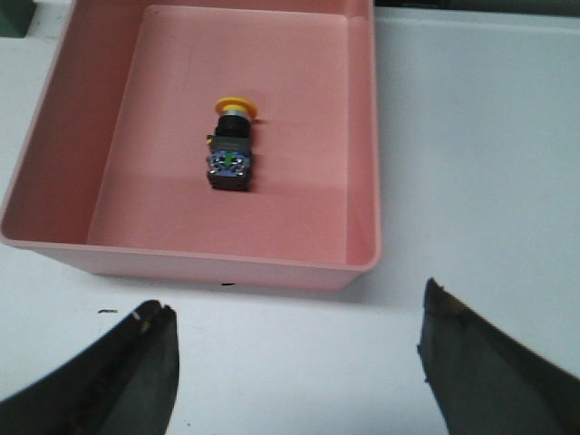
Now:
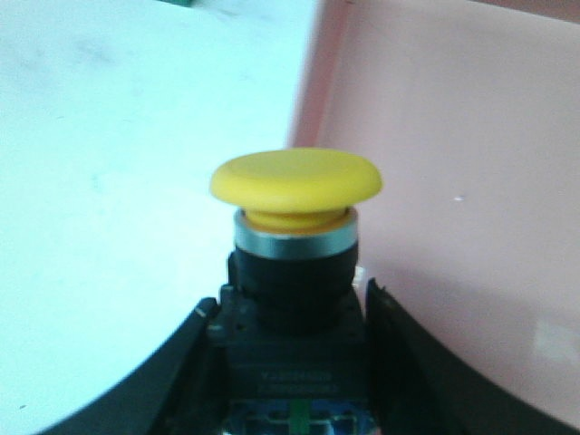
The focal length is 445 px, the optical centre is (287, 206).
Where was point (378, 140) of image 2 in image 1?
[171, 100]
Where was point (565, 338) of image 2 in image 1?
[326, 207]
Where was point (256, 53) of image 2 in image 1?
hidden
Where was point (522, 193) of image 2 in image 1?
[279, 117]
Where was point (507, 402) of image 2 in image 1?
on the gripper
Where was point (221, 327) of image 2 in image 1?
on the gripper
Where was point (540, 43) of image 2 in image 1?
[276, 26]
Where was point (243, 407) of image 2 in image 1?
moved
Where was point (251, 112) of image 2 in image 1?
hidden
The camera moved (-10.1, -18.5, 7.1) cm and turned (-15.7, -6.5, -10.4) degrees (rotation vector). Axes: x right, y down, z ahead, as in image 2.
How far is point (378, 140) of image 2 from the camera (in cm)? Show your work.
Same point in image 1: (171, 100)
Lens distortion: small
Without the rotation = (171, 100) rotated by (15.7, 6.5, 10.4) degrees = (248, -54)
Shift in y = -54 - 140 = -194 px
Pixels from centre = -54 - 206 = -260 px
Depth = (focal length × move down - pixels from centre × move ahead) / shift = (445 × (-18.5) - (-260) × 7.1) / (-194) = (-8232.5 - (-1846)) / (-194) = -6386.5 / (-194) = 32.9 cm
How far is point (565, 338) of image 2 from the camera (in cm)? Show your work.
Same point in image 1: (326, 207)
Lens distortion: small
Without the rotation = (326, 207) rotated by (15.7, 6.5, 10.4) degrees = (391, 94)
Shift in y = 94 - 338 = -244 px
Pixels from centre = 94 - 206 = -112 px
Depth = (focal length × move down - pixels from centre × move ahead) / shift = (445 × (-18.5) - (-112) × 7.1) / (-244) = (-8232.5 - (-795.2)) / (-244) = -7437.3 / (-244) = 30.5 cm
